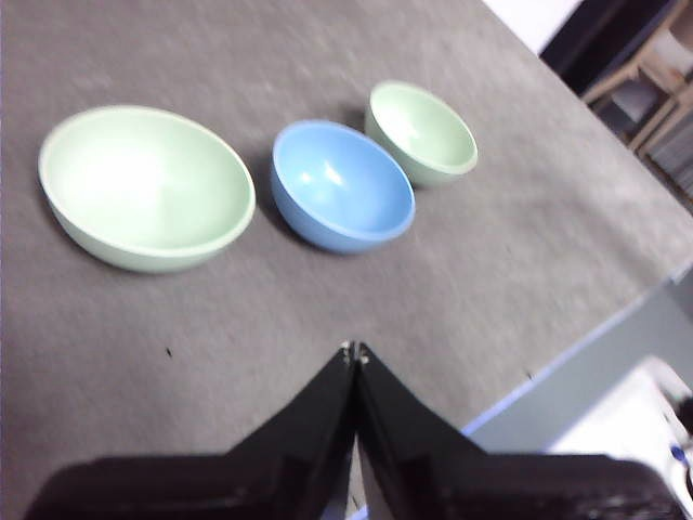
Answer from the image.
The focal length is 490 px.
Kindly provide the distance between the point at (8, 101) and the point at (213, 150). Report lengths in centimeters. 16.9 cm.
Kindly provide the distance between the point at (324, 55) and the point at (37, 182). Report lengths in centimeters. 40.6 cm.
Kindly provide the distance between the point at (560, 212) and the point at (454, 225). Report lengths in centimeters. 21.1 cm.
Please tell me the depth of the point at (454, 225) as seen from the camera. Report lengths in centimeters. 55.7 cm.
